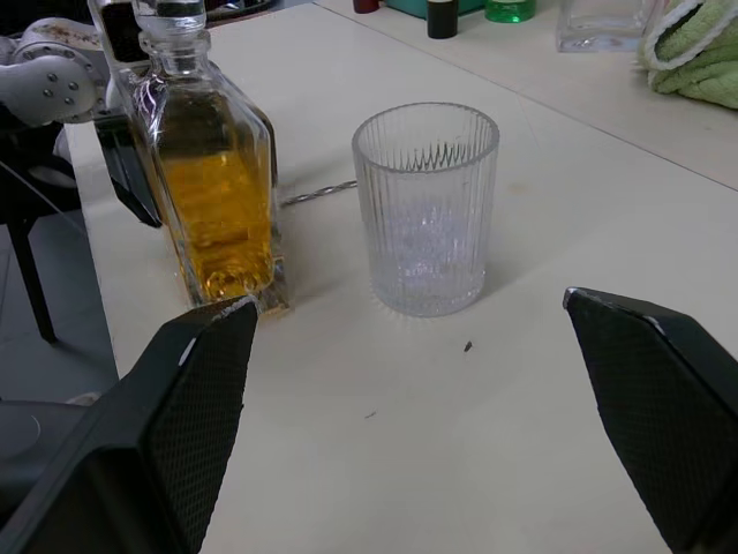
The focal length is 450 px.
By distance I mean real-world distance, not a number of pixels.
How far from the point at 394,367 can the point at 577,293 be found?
0.485 feet

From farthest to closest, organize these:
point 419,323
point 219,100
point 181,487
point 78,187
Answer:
1. point 78,187
2. point 419,323
3. point 219,100
4. point 181,487

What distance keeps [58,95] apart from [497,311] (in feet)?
1.023

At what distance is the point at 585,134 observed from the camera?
36.9cm

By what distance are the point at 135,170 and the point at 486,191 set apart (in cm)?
18.1

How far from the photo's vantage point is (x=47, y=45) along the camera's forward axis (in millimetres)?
279

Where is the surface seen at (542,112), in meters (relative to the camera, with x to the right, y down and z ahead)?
(0.154, -0.145, 0.403)

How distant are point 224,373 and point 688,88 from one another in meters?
0.460

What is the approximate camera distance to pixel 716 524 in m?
0.062

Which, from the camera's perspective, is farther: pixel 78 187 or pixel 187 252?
pixel 78 187

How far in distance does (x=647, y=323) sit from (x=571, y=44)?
1.626ft

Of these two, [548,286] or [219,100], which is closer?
[219,100]

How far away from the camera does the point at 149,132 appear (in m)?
0.196

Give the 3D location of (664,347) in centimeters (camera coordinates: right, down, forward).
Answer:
(4.5, 1.1, 6.9)

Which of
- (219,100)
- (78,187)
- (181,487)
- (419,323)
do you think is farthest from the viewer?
(78,187)

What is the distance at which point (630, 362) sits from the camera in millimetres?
78

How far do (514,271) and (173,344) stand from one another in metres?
0.232

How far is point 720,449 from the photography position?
61 millimetres

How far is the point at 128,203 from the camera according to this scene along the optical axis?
23.5 centimetres

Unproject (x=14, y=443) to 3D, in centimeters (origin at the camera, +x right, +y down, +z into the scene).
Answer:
(-28.5, 13.5, 35.4)

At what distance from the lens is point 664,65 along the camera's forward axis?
0.365m

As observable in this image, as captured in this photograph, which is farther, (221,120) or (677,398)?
(221,120)

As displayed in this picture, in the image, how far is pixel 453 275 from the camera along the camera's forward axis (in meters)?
0.237
